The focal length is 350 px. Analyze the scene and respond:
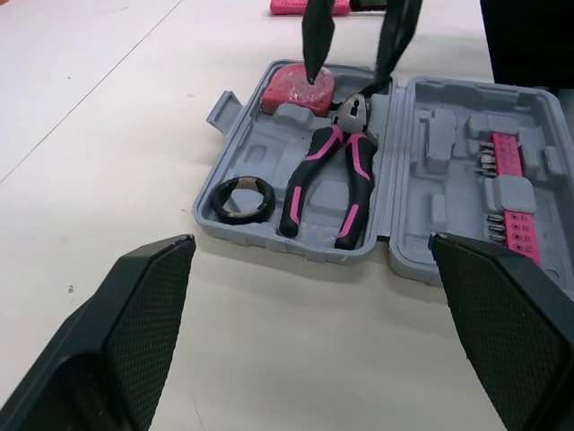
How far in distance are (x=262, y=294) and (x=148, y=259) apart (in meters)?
0.148

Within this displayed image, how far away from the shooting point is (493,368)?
0.072 meters

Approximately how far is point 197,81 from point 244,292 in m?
0.249

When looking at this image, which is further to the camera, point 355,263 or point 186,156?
point 186,156

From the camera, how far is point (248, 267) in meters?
0.228

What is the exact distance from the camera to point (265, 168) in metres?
0.268

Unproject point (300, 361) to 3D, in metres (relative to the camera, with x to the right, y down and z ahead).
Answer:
(0.008, 0.080, 0.190)

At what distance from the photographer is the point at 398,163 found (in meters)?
0.251

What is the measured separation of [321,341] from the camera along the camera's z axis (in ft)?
0.640

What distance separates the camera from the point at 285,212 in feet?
0.738

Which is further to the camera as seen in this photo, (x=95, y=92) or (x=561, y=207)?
(x=95, y=92)

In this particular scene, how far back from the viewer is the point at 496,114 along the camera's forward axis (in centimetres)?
29.8

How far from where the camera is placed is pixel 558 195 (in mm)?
233

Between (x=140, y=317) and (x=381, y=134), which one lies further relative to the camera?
(x=381, y=134)

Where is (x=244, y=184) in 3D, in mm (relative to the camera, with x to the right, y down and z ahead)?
(-30, -21, 256)

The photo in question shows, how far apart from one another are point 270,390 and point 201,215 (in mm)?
114

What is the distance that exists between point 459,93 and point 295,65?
14.7 centimetres

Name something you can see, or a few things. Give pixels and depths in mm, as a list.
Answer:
- pliers (359,183): 241 mm
- tape measure (296,87): 308 mm
